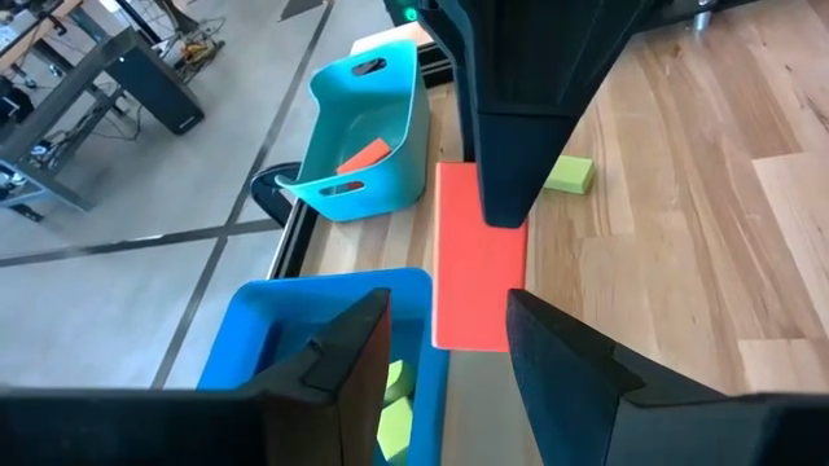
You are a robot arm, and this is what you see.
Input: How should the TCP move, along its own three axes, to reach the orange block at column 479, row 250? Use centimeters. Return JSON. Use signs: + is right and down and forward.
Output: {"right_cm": 1.0, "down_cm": -0.6, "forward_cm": 2.7}
